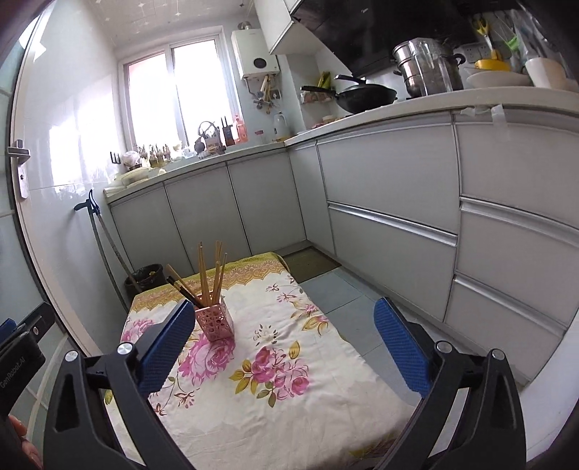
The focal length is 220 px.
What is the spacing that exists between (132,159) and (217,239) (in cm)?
107.0

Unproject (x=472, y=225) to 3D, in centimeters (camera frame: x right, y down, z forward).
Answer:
(47.4, -3.4, 41.6)

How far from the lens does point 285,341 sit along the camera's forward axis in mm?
448

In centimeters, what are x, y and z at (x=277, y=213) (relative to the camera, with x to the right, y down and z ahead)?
(-5.4, -16.6, 146.9)

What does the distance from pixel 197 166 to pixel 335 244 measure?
920mm

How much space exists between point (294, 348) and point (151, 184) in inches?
47.68

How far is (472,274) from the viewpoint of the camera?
1.457 ft

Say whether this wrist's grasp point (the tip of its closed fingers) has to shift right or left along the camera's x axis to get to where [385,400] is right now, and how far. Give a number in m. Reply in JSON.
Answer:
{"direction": "right", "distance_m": 0.154}

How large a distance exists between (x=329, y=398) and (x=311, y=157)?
42.77 inches

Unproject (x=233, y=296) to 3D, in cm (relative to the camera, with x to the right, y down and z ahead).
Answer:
(-16.1, 17.9, 66.8)

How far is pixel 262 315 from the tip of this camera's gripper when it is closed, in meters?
0.462

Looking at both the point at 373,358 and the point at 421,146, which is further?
the point at 373,358

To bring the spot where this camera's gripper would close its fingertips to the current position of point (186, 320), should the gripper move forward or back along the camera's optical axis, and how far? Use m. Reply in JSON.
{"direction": "back", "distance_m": 0.030}

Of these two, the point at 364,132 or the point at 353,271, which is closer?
the point at 364,132

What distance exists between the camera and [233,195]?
4.374 ft

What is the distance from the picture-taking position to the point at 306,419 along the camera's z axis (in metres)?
0.263

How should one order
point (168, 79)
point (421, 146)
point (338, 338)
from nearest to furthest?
point (338, 338)
point (421, 146)
point (168, 79)

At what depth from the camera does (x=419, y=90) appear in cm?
56.1

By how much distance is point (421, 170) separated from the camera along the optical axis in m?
0.528

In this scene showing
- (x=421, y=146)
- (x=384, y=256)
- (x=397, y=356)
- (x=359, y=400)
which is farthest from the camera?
(x=384, y=256)

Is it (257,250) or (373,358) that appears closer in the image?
(373,358)

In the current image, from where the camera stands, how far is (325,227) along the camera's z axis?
125.7cm

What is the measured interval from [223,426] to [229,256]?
3.964 feet

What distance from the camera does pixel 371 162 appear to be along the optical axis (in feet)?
2.366

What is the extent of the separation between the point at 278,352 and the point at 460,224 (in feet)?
1.801

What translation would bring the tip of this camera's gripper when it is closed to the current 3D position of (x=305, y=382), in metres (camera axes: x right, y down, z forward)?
(0.034, 0.218, 0.207)

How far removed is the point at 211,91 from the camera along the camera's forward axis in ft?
5.429
